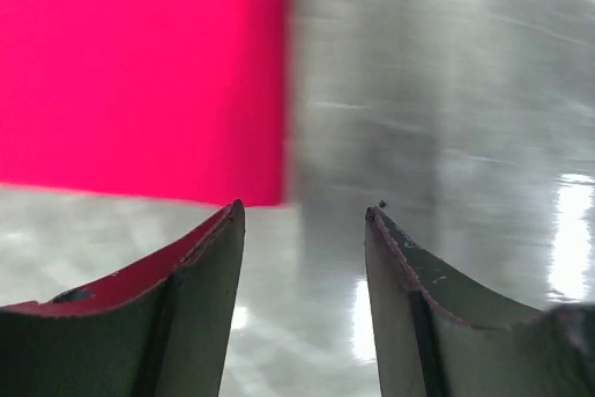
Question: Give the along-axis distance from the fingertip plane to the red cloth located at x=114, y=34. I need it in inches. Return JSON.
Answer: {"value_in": 3.8}

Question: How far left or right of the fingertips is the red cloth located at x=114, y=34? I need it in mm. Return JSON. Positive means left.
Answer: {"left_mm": 92}

